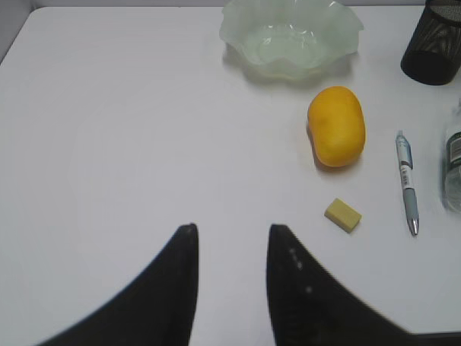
<question>Consider the bottle. Is the eraser to its right or its left in the image?
Options: right | left</question>
<answer>left</answer>
<question>Against the bottle, is the eraser down or up in the picture?
Options: up | down</question>
<answer>down</answer>
<question>Is the claw hovering to the right of the smooth yellow-orange mango?
Options: No | Yes</question>
<answer>No</answer>
<question>Which direction on screen, down or up, brings the eraser to the smooth yellow-orange mango?
Options: up | down</question>
<answer>up</answer>
